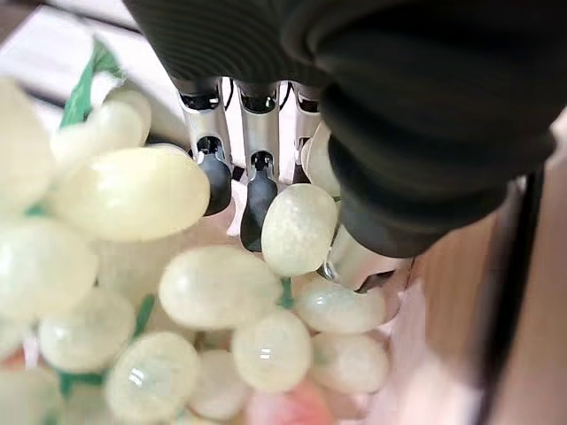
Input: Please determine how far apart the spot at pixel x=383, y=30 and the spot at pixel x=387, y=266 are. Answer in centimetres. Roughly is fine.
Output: 6 cm
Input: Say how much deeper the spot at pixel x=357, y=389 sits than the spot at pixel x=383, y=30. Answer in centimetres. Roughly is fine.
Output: 6 cm
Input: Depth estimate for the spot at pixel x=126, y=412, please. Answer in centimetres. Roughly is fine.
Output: 9 cm
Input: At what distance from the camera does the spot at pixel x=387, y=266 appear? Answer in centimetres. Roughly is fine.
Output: 9 cm
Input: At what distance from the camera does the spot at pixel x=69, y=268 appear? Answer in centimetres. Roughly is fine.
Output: 9 cm
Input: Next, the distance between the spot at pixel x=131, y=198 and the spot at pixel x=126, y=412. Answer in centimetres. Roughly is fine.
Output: 7 cm
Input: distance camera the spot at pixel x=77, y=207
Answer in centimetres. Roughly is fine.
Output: 9 cm
